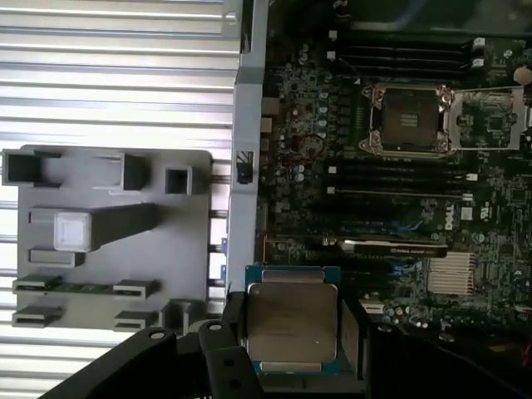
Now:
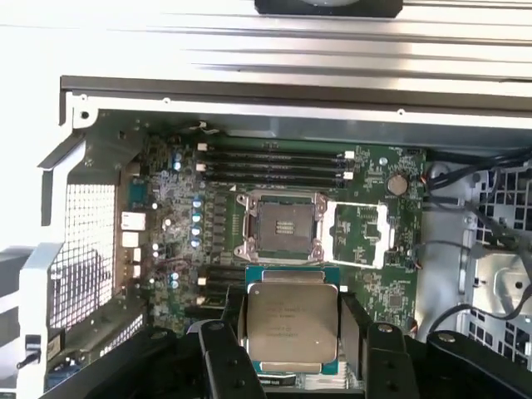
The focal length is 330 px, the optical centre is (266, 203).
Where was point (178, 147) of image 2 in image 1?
[301, 41]
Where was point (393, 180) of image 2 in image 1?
[518, 71]
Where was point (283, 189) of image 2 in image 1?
[407, 82]
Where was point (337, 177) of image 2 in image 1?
[461, 69]
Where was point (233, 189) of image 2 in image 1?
[358, 82]
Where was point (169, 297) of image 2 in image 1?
[291, 193]
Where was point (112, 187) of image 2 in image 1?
hidden
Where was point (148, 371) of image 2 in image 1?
on the gripper
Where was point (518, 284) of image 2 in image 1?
out of view
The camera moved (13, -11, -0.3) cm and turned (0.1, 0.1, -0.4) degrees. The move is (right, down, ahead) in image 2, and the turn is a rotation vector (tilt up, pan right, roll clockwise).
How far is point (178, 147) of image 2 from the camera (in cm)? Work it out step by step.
Match in image 1: (301, 41)
Lens distortion: small
Without the rotation = (301, 41) rotated by (-0.1, -0.1, 0.4) degrees = (302, 42)
Parallax in x = 302 - 178 = 124 px
Pixels from centre = 302 - 266 = 36 px
Depth = (focal length * move right - pixels from centre * move ahead) / parallax = (330 * 13 - 36 * (-0.3)) / 124 = (4290 - (-10.8)) / 124 = 4300.8 / 124 = 34.7 cm
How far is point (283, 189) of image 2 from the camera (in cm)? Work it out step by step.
Match in image 1: (407, 82)
Lens distortion: small
Without the rotation = (407, 82) rotated by (-0.1, -0.1, 0.4) degrees = (407, 84)
Parallax in x = 407 - 283 = 124 px
Pixels from centre = 407 - 266 = 141 px
Depth = (focal length * move right - pixels from centre * move ahead) / parallax = (330 * 13 - 141 * (-0.3)) / 124 = (4290 - (-42.3)) / 124 = 4332.3 / 124 = 34.9 cm
